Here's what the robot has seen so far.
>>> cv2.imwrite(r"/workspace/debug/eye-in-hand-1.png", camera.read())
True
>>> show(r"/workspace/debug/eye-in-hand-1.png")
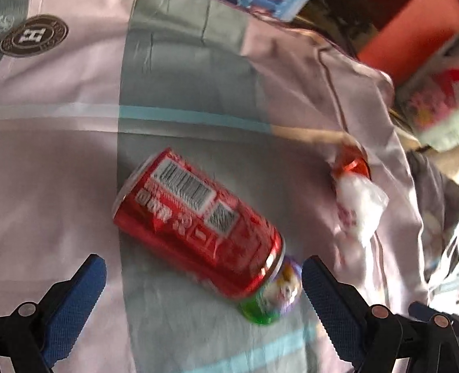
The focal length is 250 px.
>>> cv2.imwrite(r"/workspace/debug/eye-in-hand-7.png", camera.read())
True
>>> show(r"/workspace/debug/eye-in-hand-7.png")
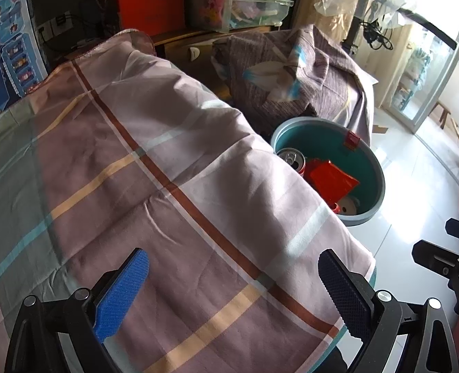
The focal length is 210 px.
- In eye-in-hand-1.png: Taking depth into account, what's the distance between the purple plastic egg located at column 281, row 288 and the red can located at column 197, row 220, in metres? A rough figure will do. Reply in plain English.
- The distance from the purple plastic egg located at column 281, row 288 to the red can located at column 197, row 220 is 0.09 m.
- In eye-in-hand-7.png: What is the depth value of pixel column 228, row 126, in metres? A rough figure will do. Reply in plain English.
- Looking through the camera, pixel column 228, row 126 is about 0.24 m away.
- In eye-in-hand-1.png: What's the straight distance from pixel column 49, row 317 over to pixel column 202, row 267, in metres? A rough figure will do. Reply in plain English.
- The straight-line distance between pixel column 49, row 317 and pixel column 202, row 267 is 0.08 m.
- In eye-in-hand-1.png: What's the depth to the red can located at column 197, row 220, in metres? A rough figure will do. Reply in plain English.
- Seen from the camera, the red can located at column 197, row 220 lies at a depth of 0.13 m.
